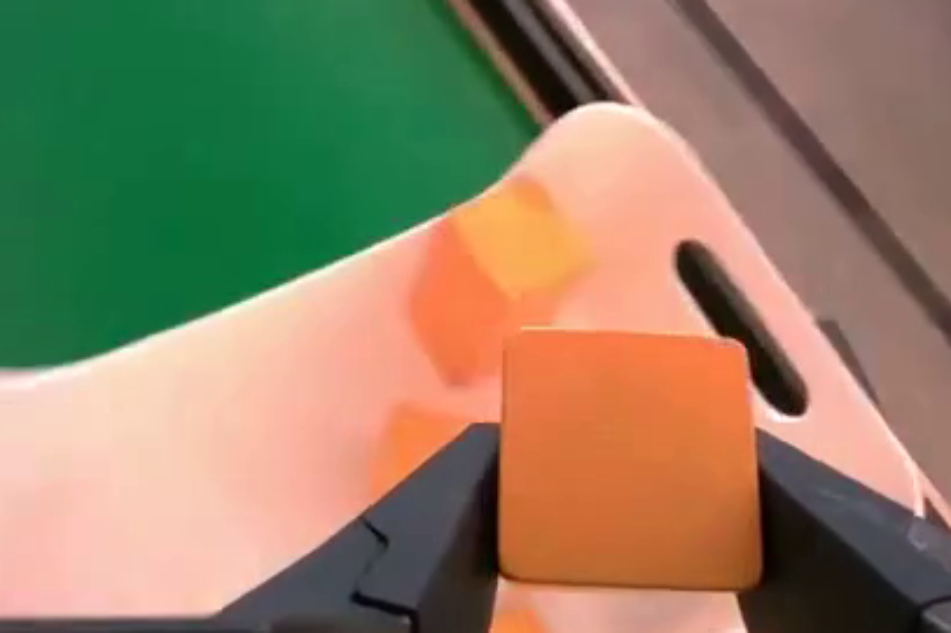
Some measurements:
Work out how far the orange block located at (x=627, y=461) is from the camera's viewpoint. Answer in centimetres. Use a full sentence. The estimated depth of the orange block located at (x=627, y=461) from the camera is 8.9 centimetres.
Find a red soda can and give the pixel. No red soda can in view, so I can't say.
